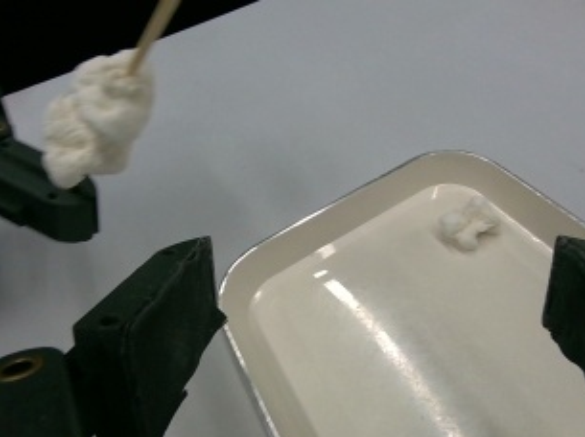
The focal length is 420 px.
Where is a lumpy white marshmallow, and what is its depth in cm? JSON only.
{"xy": [96, 119], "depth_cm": 11.4}
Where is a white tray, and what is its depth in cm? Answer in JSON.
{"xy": [403, 361], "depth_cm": 16.5}
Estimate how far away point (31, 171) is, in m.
0.148
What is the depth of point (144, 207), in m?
0.254
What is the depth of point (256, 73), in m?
0.344
